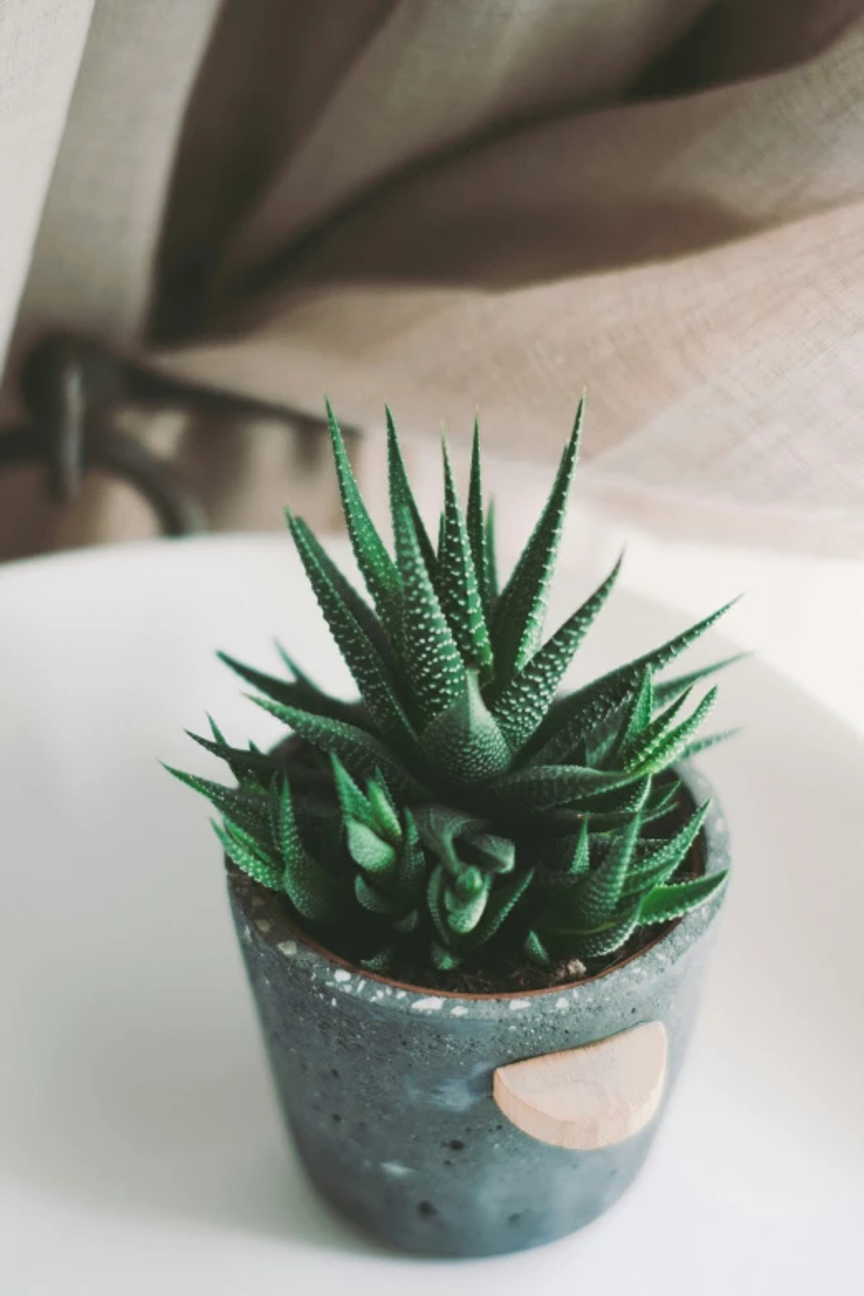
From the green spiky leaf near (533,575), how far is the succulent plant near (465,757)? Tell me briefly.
Somewhere around 4.1 cm.
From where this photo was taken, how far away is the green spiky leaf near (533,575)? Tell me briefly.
Close to 34.0 cm.
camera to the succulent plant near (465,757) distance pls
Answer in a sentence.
I'd say 32.3 cm.
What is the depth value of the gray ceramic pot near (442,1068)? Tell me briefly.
Close to 31.8 cm.
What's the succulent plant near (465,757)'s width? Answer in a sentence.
My estimate is 11.5 cm.
